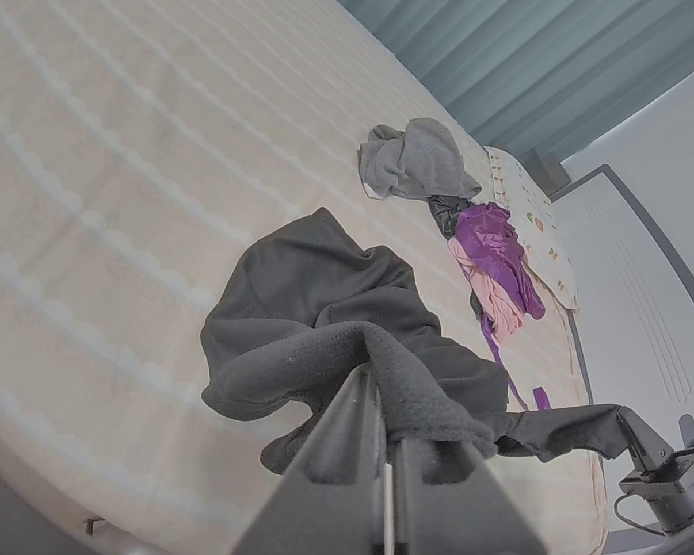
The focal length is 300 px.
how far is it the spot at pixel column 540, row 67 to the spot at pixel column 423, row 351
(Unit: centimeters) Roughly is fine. 159 centimeters.
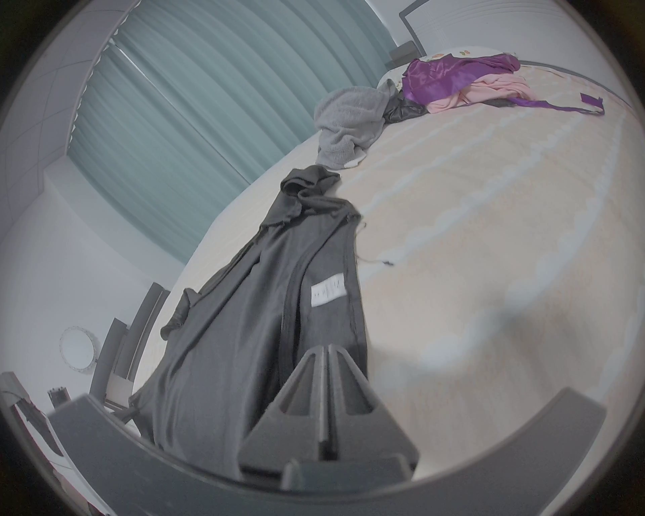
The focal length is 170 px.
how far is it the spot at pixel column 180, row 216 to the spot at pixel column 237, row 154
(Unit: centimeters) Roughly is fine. 101 centimeters.
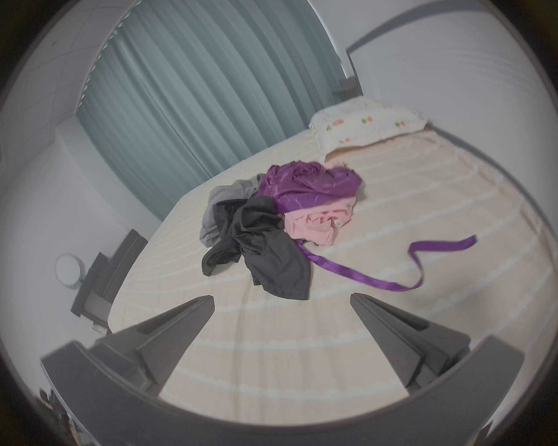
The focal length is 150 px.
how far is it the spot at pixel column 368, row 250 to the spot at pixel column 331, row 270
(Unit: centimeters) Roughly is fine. 8 centimeters.
